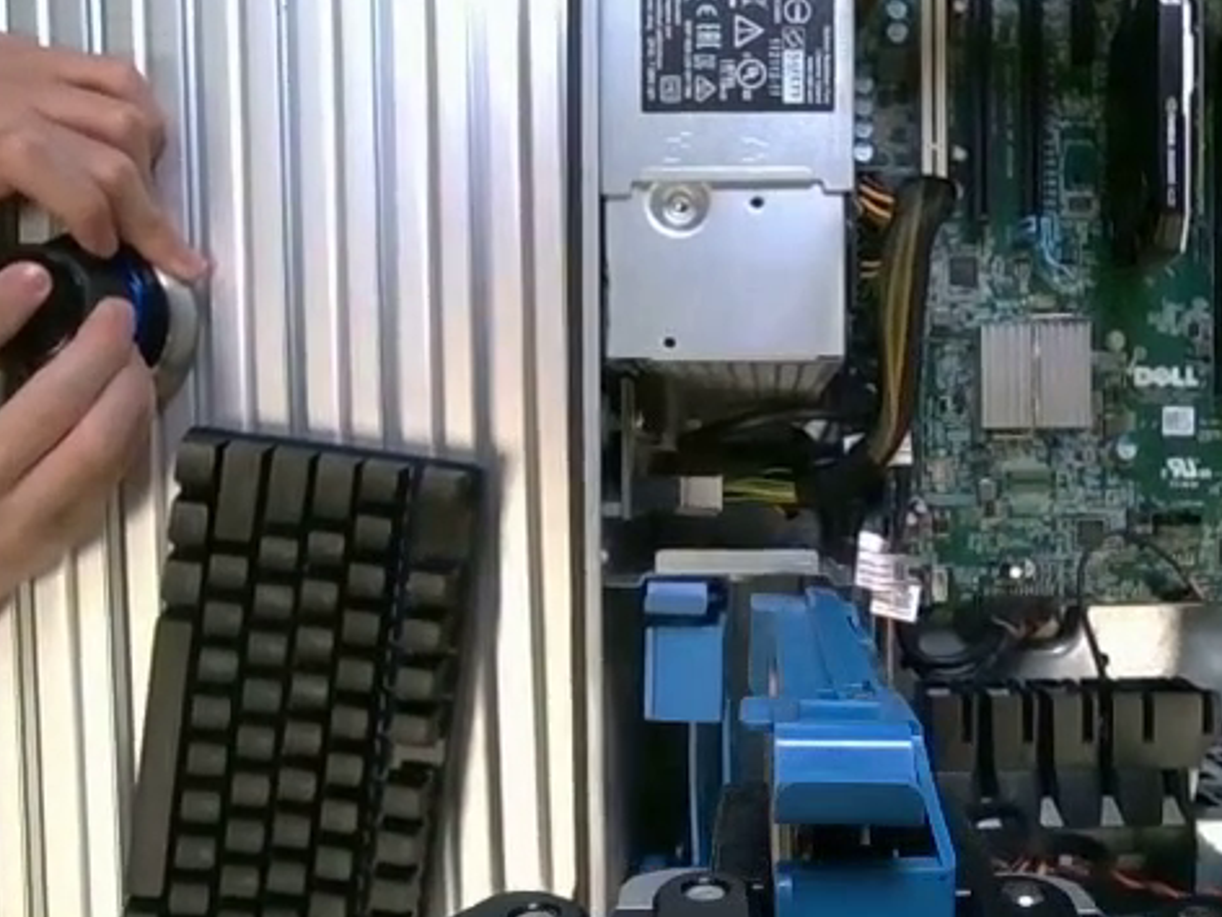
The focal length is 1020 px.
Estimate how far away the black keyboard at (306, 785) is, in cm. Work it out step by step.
Real size ≈ 12.0 cm
Endpoints: (141, 764), (439, 802)
Size in pixels = √((439 - 141)² + (802 - 764)²) = 300 px
Distance = focal length · real size / size in pixels = 1020 · 12.0 / 300 = 40.8 cm
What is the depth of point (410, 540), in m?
0.412
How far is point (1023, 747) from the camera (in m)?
0.343
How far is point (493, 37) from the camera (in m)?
0.434
